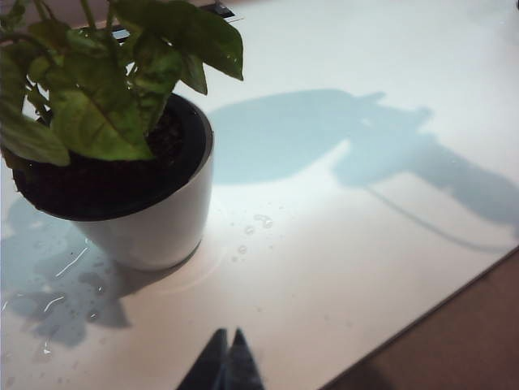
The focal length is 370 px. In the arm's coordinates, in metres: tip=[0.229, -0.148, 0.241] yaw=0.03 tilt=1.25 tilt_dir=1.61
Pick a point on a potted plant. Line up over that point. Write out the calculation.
Potted plant: at (114, 158)
Where the gripper would land: below the image
Error right in the image ≈ -0.058 m
Error up in the image ≈ 0.083 m
Image right, in the arm's axes = (cos(yaw), sin(yaw)) = (cos(0.03), sin(0.03)) = (1.000, 0.030)
Image up, in the arm's axes = (-sin(yaw), cos(yaw)) = (-0.030, 1.000)
Move = error right × image right + error up × image up = -0.058 × (1.000, 0.030) + 0.083 × (-0.030, 1.000) = (-0.060, 0.081) m
Target = tip + move = (0.229, -0.148) + (-0.060, 0.081) = (0.169, -0.067) m
Distance to move = √((-0.060)² + 0.081²) = 0.101 m
Lined up to begin with (within 0.02 m)? 0.101 ≥ 0.02, so no
